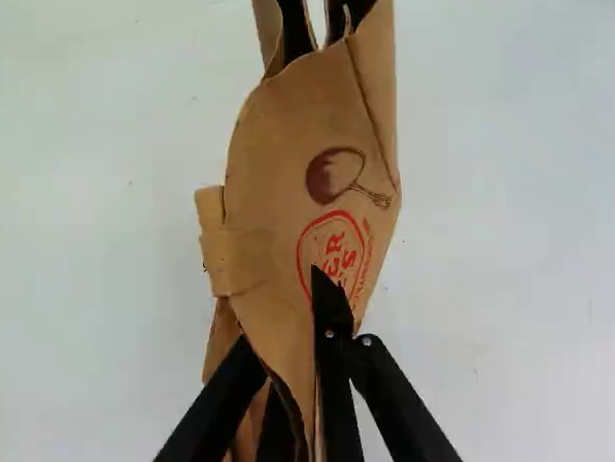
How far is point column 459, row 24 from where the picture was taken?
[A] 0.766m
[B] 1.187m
[A]
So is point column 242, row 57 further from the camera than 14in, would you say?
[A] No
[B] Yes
[B]
